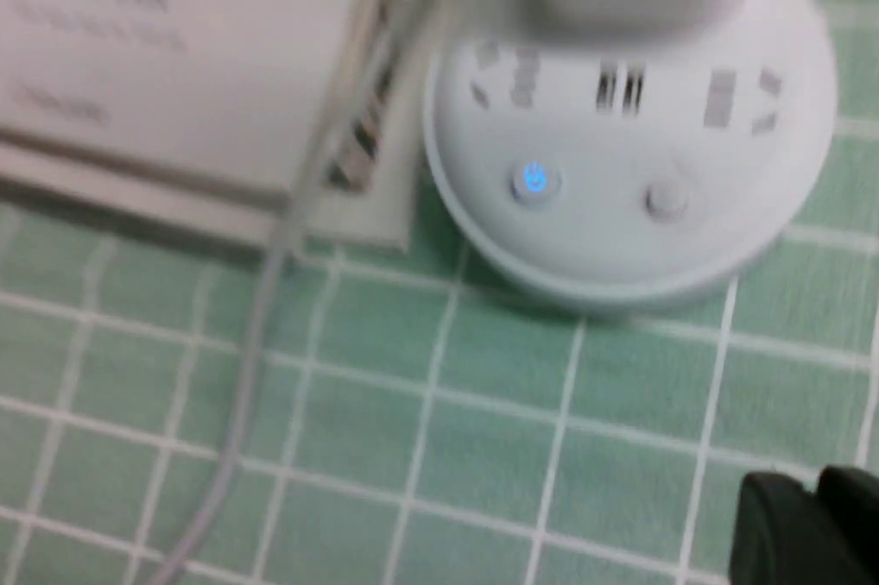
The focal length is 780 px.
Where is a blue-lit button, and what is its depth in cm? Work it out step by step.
Position in the image: (536, 178)
Edge pixels: (513, 182), (560, 182)
Span in pixels = 560 − 513 = 47 px
Real span ≈ 1.5 cm
Depth = focal length × real span ÷ span in pixels = 780 × 1.5 ÷ 47 = 24.9 cm
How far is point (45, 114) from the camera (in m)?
0.28
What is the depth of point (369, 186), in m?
0.29
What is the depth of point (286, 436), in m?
0.29
